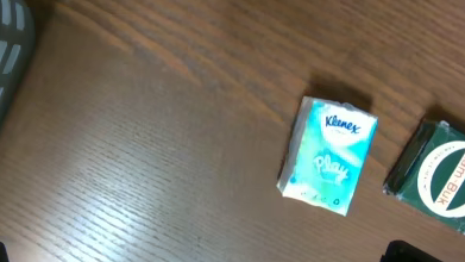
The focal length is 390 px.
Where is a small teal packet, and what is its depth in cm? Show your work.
Position in the image: (334, 128)
Opposite edges: (310, 203), (342, 103)
Size in the image = √((342 - 310)² + (203 - 103)²) = 105 px
Actual size ≈ 7.5 cm
Distance from the camera = focal length · actual size / size in the image = 390 · 7.5 / 105 = 27.9 cm
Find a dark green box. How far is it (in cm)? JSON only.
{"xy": [447, 174], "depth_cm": 27.7}
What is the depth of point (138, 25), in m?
0.303
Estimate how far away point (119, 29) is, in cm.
30.4
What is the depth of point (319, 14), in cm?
29.6
